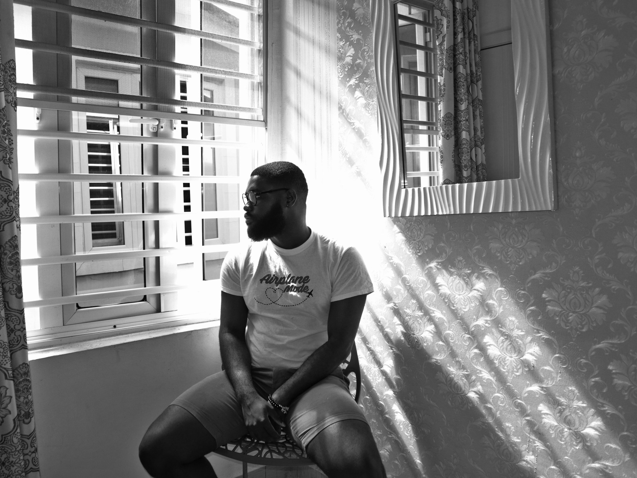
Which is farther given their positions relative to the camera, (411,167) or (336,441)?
(411,167)

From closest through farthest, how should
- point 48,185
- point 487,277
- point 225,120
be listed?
point 487,277, point 48,185, point 225,120

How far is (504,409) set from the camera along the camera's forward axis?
1.58 metres

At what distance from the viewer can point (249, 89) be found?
2453 mm

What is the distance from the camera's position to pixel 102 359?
1.90m

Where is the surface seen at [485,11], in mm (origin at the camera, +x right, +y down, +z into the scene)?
(524, -714, 1535)

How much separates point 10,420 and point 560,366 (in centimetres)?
166

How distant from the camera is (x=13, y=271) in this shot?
151cm

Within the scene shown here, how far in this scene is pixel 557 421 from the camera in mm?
1457

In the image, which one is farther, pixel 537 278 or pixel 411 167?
pixel 411 167

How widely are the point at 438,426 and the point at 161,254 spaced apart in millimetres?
1345

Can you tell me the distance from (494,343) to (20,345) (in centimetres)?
153

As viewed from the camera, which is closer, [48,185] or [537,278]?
[537,278]

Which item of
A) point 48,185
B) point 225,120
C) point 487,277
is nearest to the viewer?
point 487,277

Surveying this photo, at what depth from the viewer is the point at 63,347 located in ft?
6.19

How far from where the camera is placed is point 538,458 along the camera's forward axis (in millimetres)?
1503

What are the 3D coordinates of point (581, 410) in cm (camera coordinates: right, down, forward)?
(75, 49, 140)

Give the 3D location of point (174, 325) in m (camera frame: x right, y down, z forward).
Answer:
(-0.67, 0.40, 2.24)

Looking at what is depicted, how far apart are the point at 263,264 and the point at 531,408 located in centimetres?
105

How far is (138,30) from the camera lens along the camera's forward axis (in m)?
2.11

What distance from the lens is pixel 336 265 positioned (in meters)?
1.80

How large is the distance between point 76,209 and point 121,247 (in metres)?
0.25

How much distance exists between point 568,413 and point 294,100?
1771 millimetres
